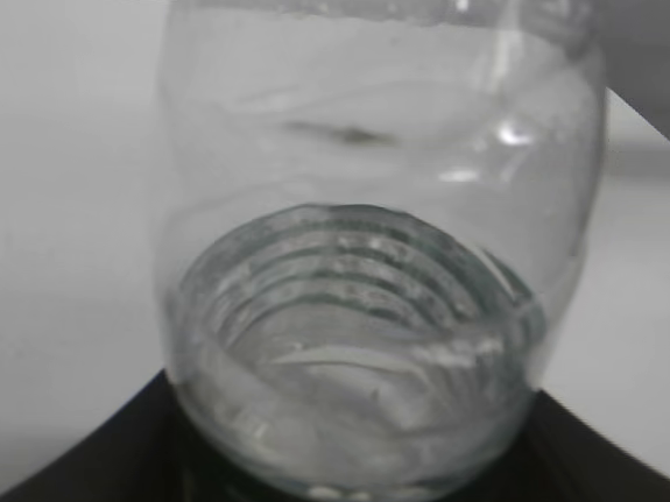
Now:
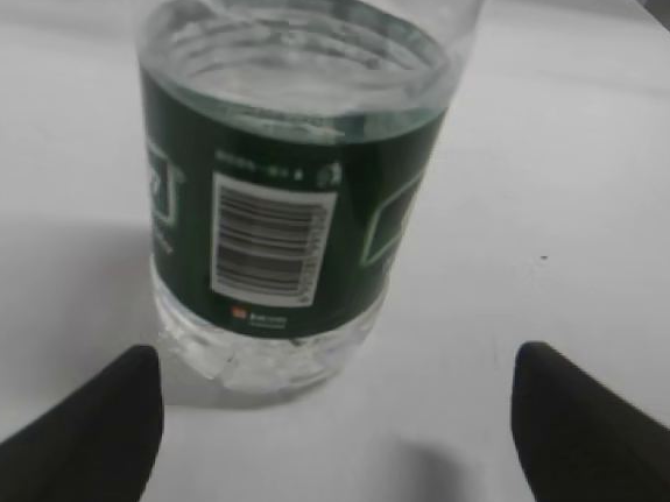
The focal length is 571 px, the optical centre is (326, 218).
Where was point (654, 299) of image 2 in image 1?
out of view
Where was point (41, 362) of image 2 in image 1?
out of view
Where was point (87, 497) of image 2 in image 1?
on the gripper
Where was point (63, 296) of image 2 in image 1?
out of view
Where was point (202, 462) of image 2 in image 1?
out of view
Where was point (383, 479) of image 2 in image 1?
out of view
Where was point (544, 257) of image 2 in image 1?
out of view
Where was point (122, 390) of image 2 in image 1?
on the gripper
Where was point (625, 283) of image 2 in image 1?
out of view
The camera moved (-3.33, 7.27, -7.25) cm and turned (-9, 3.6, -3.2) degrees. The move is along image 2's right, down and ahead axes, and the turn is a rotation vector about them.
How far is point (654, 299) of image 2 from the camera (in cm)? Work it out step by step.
Same point in image 1: out of view, so can't triangulate
Estimated depth ≈ 17.5 cm
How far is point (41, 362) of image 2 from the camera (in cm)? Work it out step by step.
Same point in image 1: out of view, so can't triangulate
Estimated depth ≈ 13.0 cm
